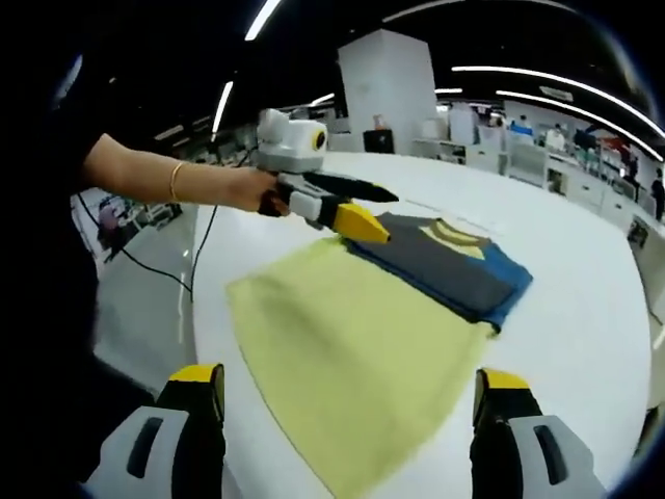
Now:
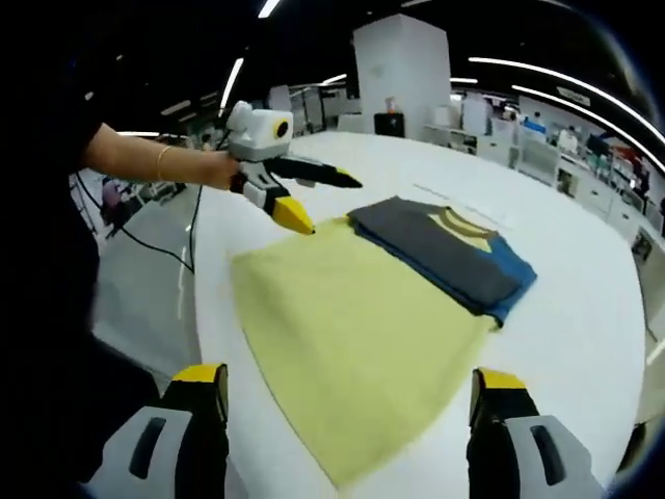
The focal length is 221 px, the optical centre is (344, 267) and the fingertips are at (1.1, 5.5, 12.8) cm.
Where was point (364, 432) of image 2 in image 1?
[365, 446]
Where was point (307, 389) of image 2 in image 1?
[305, 405]
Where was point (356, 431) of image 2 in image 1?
[357, 445]
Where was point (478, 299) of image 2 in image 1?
[472, 307]
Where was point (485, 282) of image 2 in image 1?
[479, 289]
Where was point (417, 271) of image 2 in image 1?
[411, 285]
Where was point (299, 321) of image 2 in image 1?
[297, 340]
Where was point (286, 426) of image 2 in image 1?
[285, 442]
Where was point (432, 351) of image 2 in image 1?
[429, 363]
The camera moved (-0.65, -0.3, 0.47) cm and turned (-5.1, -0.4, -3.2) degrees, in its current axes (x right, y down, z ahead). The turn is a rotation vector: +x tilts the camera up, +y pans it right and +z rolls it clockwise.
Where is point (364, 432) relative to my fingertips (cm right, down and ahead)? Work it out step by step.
Match in image 1: (365, 446)
Lens distortion: too large to triangulate
Depth by eye ≈ 15.7 cm
Right of the camera ≈ 1.8 cm
Down from the camera ≈ 14.8 cm
From the fingertips = (right, down, depth) - fingertips = (1.8, 14.8, 15.7) - (1.1, 5.5, 12.8) = (0.7, 9.3, 2.9) cm
Would closing now pinch that exact spot? no
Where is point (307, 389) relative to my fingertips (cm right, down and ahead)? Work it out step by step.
Match in image 1: (305, 405)
Lens distortion: too large to triangulate
Depth by eye ≈ 19.6 cm
Right of the camera ≈ -3.7 cm
Down from the camera ≈ 12.3 cm
From the fingertips = (right, down, depth) - fingertips = (-3.7, 12.3, 19.6) - (1.1, 5.5, 12.8) = (-4.8, 6.8, 6.8) cm
Would closing now pinch that exact spot? no
